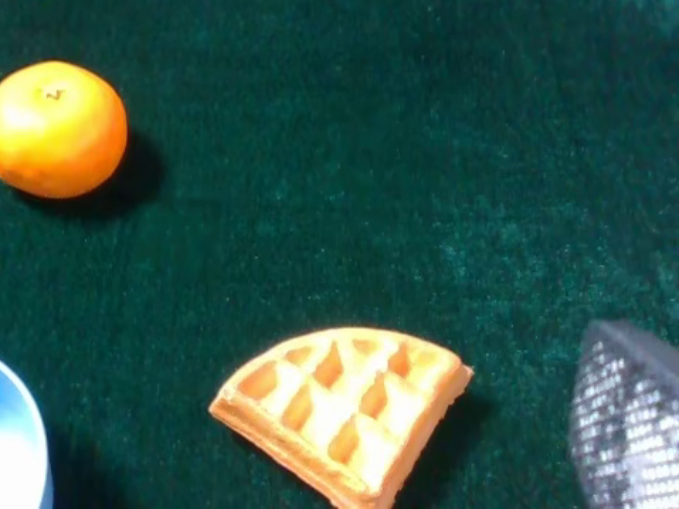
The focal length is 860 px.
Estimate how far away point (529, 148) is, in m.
0.498
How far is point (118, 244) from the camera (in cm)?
44.9
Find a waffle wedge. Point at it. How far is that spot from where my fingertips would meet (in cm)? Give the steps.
Where the fingertips would meet: at (246, 385), depth ≈ 12.0 cm
Waffle wedge: at (348, 410), depth ≈ 36.1 cm
Forward = object depth - fingertip depth = 36.1 - 12.0 = 24.1 cm
Right of the fingertips ≈ 4.7 cm
Down from the fingertips ≈ 7.0 cm
Distance = √(forward² + right² + down²) = √(24.1² + 4.7² + 7.0²) = 25.5 cm
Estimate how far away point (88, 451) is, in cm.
38.0
